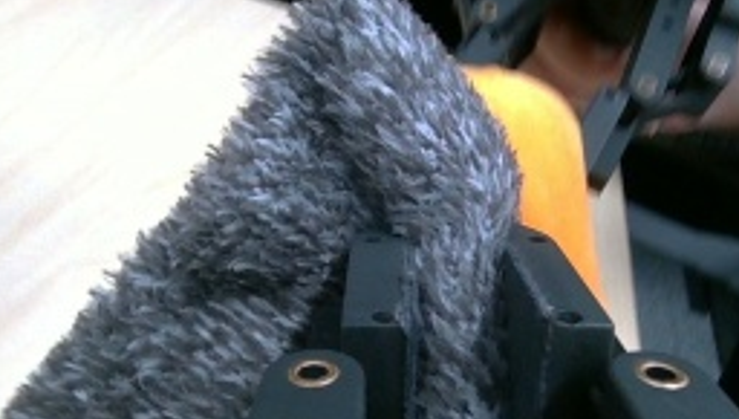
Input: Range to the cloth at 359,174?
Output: Around 9.5cm.
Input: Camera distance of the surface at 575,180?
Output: Around 14.0cm.
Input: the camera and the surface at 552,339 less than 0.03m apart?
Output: Nope.
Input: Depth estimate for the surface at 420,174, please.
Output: Around 9.0cm.
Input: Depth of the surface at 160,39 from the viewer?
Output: Around 44.2cm.
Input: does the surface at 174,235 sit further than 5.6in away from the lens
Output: Nope.
